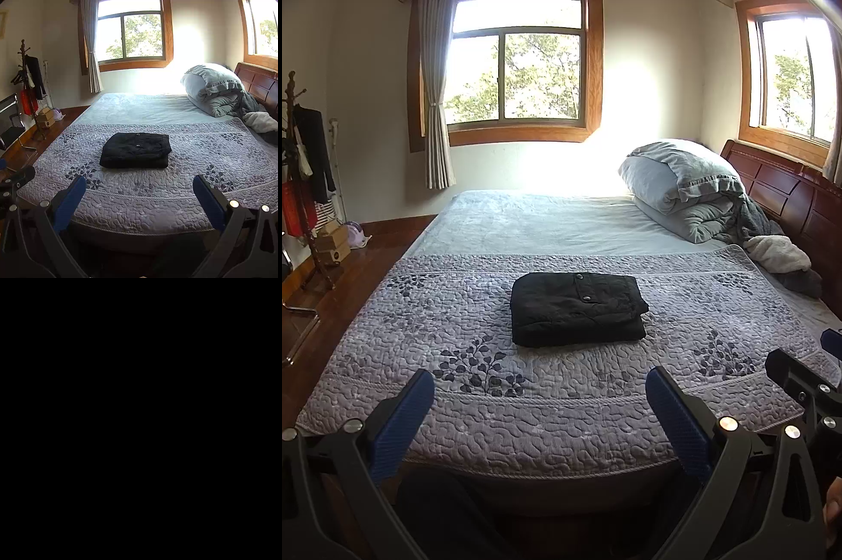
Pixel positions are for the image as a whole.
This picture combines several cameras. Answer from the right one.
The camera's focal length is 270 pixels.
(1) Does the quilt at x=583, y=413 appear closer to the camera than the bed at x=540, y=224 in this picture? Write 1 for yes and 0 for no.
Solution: 1
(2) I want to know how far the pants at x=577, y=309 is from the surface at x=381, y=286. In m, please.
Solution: The distance is about 0.670 metres.
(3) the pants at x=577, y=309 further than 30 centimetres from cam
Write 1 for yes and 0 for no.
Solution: 1
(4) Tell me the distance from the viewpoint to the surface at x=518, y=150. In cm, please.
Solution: I'd estimate 205.8 centimetres.
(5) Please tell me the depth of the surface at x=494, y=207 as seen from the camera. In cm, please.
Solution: Somewhere near 145.0 centimetres.
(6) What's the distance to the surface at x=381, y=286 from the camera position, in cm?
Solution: Looks like 75.4 centimetres.
